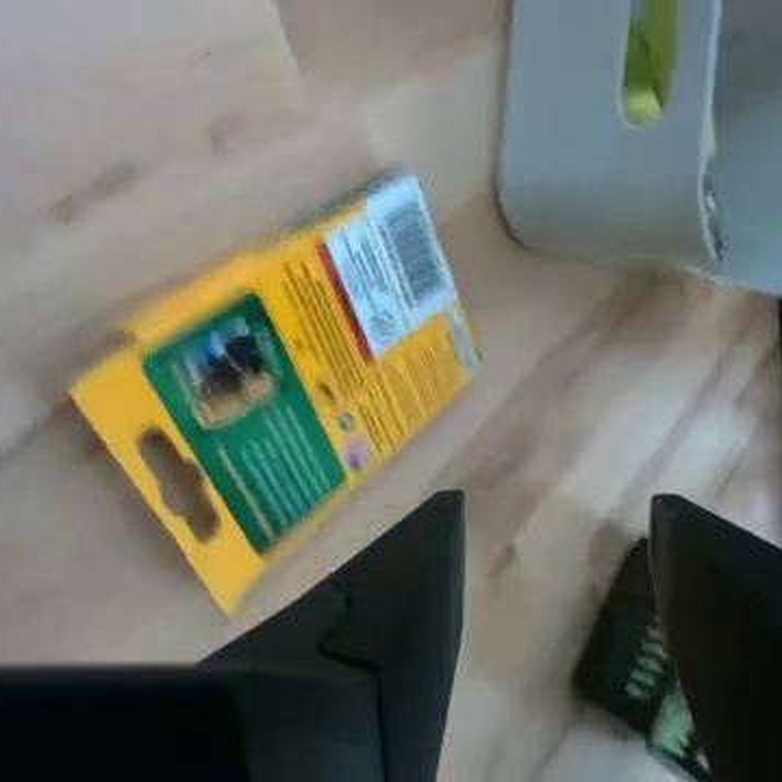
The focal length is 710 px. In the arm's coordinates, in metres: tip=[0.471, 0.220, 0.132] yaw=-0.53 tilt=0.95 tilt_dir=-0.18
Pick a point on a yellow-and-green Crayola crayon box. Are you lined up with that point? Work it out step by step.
Yellow-and-green Crayola crayon box: pixel (287, 368)
Where the gripper would land, going straight down: (216, 461)
Offset right in the image ≈ 0.020 m
Offset up in the image ≈ 0.022 m
Image right, in the arm's axes = (cos(yaw), sin(yaw)) = (cos(-0.53), sin(-0.53)) = (0.863, -0.506)
Image up, in the arm's axes = (-sin(yaw), cos(yaw)) = (0.506, 0.863)
Move = offset right · image right + offset up · image up = 0.020 · (0.863, -0.506) + 0.022 · (0.506, 0.863) = (0.028, 0.009) m
Goal = tip + move = (0.471, 0.220) + (0.028, 0.009) = (0.499, 0.229) m
Distance to move = √(0.028² + 0.009²) = 0.029 m
Lined up (within 0.02 m)? 0.029 ≥ 0.02, so no
